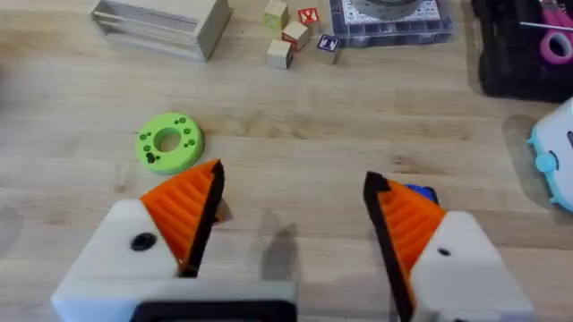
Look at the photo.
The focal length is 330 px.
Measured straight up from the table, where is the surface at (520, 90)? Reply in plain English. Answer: Its height is 1.0 inches.
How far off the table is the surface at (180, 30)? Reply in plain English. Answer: Its height is 1.7 inches.
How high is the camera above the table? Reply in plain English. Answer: The camera is at 16.5 inches.
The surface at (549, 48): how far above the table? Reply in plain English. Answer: Its height is 2.5 inches.
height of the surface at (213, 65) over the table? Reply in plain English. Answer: It's 0.0 inches up.
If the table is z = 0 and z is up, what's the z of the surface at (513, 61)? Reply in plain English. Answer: Its height is 2.4 inches.
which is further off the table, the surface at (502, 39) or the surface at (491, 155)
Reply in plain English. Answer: It's the surface at (502, 39).
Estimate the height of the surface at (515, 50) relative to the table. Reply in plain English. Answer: It's 2.5 inches up.
